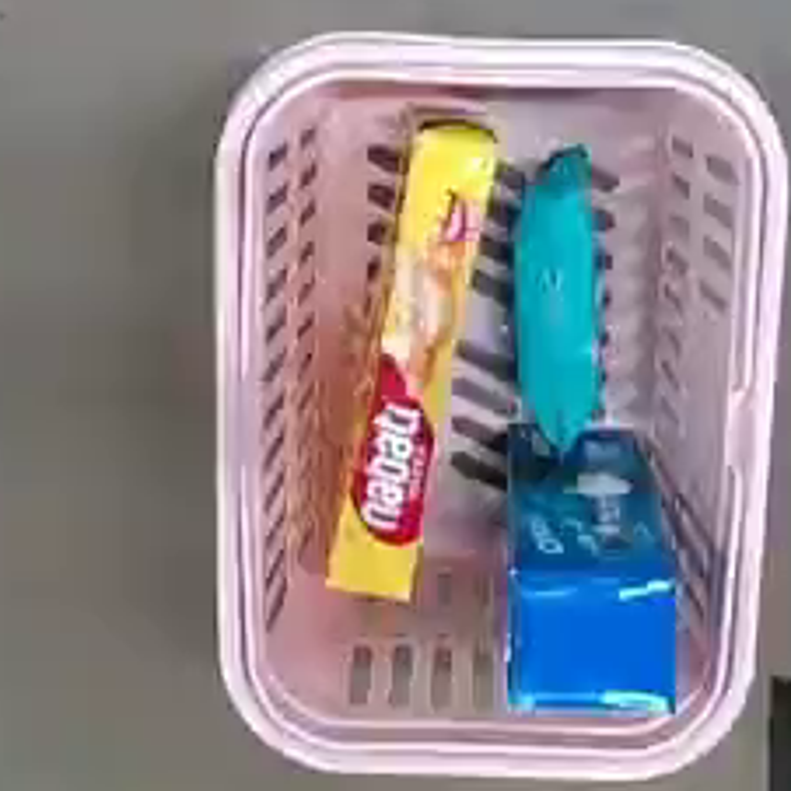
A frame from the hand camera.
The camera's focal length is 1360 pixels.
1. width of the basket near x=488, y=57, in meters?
0.199 m.
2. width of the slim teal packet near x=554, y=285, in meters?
0.038 m.
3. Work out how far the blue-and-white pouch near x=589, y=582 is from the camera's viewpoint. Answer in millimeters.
479 mm.
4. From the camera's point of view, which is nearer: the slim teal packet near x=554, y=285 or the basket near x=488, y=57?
The basket.
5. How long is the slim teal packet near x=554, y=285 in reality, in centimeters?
12.8 cm.
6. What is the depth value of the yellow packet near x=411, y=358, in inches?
21.3 in.
